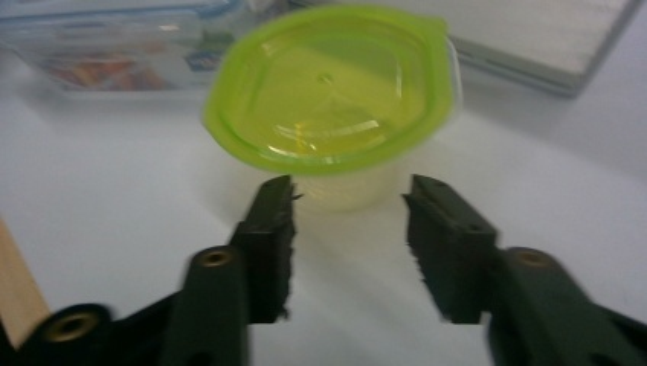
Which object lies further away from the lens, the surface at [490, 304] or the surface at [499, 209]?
That's the surface at [499, 209].
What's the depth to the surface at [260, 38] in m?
It's roughly 0.165 meters from the lens.
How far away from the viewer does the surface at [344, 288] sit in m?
That's 0.156 meters.
